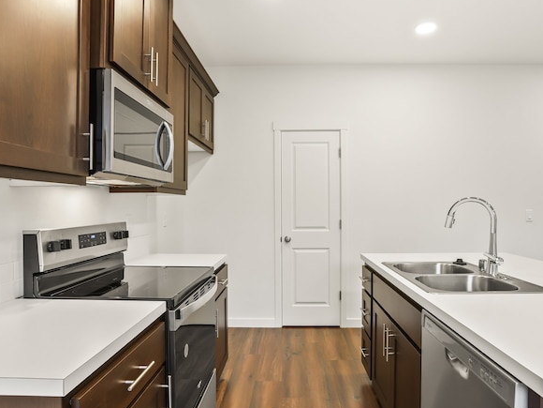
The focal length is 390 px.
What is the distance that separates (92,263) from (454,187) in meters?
3.40

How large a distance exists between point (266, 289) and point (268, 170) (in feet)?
3.97

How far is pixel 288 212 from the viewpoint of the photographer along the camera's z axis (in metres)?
4.00

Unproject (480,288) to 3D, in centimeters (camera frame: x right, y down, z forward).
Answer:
(110, 44, 206)

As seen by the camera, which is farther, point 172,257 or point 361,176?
point 361,176

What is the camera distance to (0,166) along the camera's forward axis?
3.32ft

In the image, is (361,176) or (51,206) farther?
(361,176)

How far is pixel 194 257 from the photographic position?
278cm

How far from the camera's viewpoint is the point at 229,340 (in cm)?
363

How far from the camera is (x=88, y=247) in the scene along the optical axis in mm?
1984

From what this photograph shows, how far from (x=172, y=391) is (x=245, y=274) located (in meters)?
2.48

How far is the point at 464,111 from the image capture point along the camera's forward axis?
3.95 m

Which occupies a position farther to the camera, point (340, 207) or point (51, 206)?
point (340, 207)

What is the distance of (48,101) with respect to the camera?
1170 millimetres

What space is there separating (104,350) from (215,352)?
4.93ft

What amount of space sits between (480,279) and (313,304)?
215 cm

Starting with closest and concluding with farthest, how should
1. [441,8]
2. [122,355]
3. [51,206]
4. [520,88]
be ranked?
[122,355]
[51,206]
[441,8]
[520,88]

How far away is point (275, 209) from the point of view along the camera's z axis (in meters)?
3.99

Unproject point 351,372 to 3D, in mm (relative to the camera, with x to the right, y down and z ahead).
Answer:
(592, 1243, 2929)

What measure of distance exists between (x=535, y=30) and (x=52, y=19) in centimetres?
355

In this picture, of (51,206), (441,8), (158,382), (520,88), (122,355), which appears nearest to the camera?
(122,355)

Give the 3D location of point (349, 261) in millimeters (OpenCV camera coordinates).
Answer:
(789, 574, 3977)

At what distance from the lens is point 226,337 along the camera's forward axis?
113 inches
